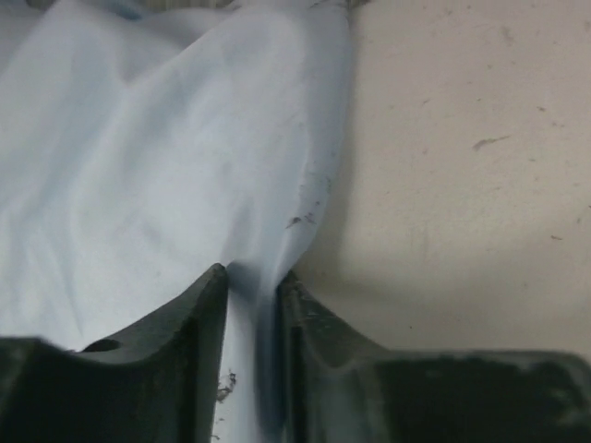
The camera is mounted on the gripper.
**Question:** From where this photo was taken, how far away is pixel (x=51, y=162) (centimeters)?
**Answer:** ~16.2 cm.

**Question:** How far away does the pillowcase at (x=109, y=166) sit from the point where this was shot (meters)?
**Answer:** ~0.149 m.

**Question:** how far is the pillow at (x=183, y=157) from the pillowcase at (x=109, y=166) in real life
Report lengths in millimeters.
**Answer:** ~32 mm.

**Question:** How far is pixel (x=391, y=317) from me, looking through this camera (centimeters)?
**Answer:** ~13.2 cm.

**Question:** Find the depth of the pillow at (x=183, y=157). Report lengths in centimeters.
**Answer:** ~14.3 cm.

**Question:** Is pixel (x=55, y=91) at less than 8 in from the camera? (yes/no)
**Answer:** Yes.

